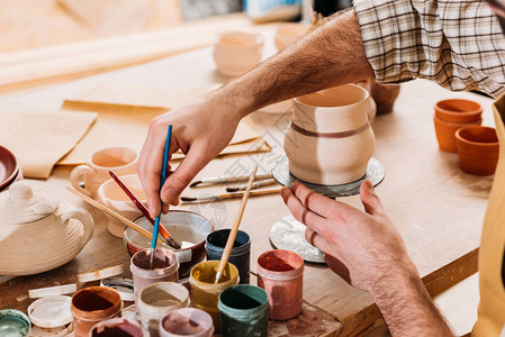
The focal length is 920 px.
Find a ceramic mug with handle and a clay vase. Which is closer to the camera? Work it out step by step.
Ceramic mug with handle: pixel (102, 169), depth ~ 125.2 cm
Clay vase: pixel (330, 136), depth ~ 112.9 cm
Depths: 112.9 < 125.2
Closer to the camera: clay vase
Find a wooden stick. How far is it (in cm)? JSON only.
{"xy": [235, 228], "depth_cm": 104.0}
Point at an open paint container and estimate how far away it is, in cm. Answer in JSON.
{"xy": [181, 231], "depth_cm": 116.3}
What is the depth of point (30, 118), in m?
1.514
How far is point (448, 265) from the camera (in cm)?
118.1
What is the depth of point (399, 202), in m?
1.317
